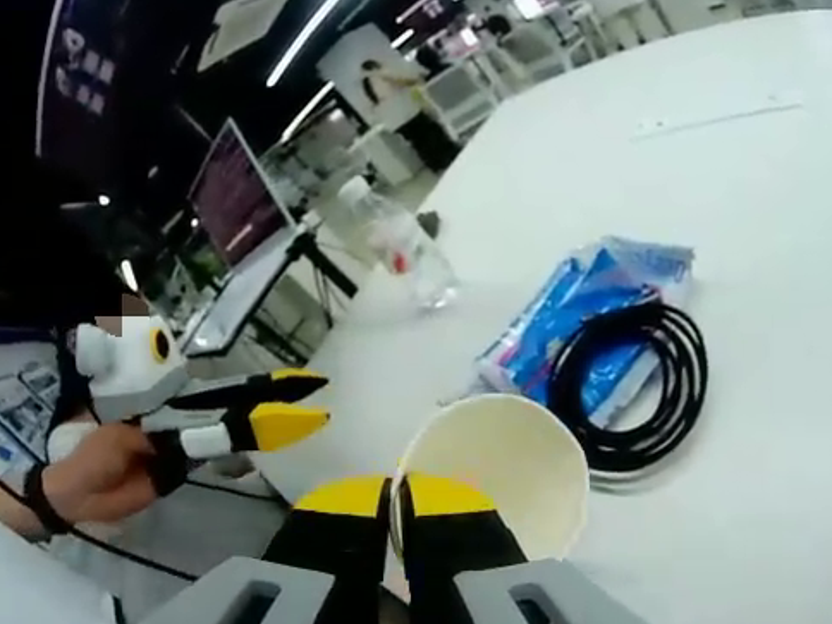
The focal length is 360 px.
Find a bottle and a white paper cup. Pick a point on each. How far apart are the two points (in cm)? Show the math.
Bottle: at (409, 255), depth ≈ 39.3 cm
White paper cup: at (501, 444), depth ≈ 11.2 cm
Offset across the image ≈ 9.9 cm
Depth offset = 39.3 − 11.2 = 28.1 cm
Total distance = √(offset across the image² + depth offset²) = √(9.9² + 28.1²) = 29.8 cm
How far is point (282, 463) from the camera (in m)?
0.425
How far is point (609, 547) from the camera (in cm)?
13.9
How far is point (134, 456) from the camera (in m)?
0.203
